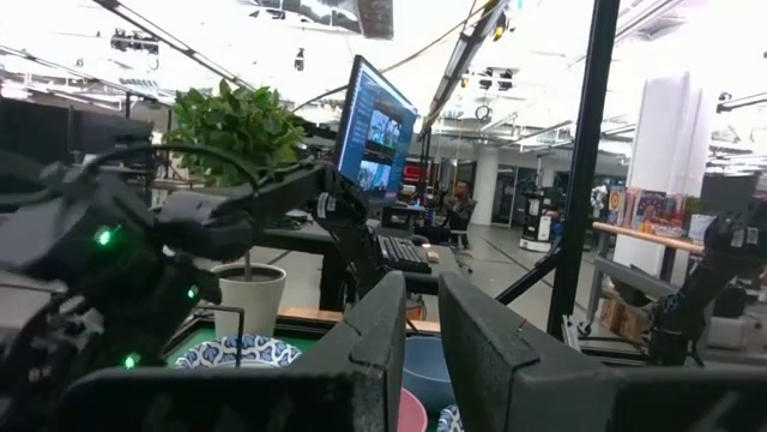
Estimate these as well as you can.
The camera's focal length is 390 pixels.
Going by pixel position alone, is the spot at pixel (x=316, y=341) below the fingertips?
Yep.
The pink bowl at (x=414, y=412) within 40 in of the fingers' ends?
Yep.
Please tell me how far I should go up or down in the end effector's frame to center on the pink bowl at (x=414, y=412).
Down: 12.5 in.
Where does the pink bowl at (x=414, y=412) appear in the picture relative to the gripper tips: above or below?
Below.
